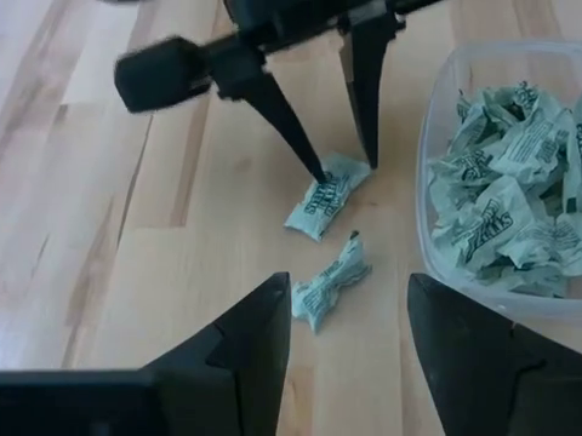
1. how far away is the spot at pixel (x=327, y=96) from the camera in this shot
27.4cm.
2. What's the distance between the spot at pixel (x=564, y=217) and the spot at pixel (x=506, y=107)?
6.9cm.
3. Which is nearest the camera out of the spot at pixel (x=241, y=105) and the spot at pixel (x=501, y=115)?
The spot at pixel (x=501, y=115).
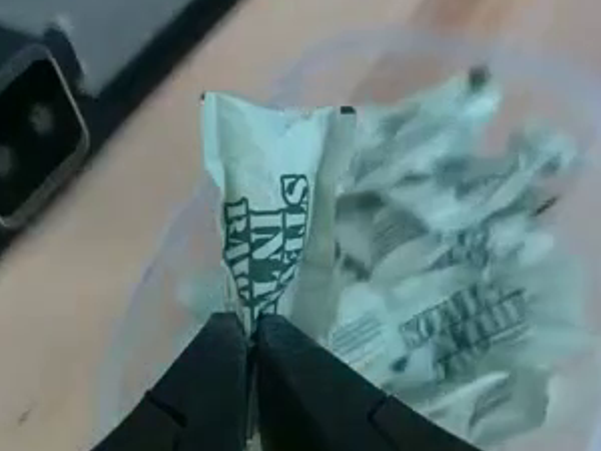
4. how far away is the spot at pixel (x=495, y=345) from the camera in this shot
15.9cm.
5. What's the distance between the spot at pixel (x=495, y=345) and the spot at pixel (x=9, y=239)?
14.4cm.
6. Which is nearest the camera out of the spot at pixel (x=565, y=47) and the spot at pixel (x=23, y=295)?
The spot at pixel (x=23, y=295).
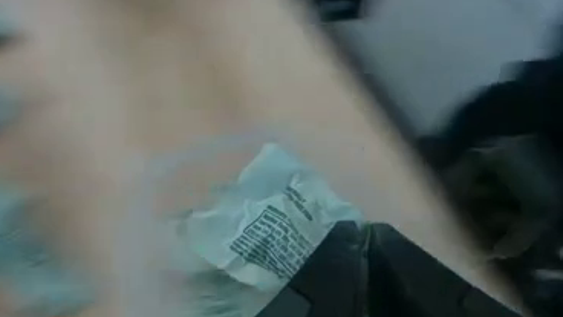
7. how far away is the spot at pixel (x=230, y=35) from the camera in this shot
33.1cm.
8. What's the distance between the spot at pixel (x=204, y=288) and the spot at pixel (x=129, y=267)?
3.8cm.
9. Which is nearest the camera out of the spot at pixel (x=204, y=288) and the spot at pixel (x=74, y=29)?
The spot at pixel (x=204, y=288).
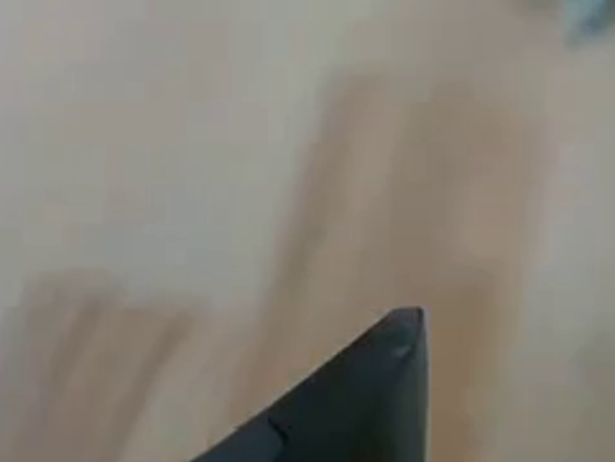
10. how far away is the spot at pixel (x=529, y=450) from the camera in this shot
13.9cm.
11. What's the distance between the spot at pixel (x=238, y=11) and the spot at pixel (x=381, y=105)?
3.2cm.
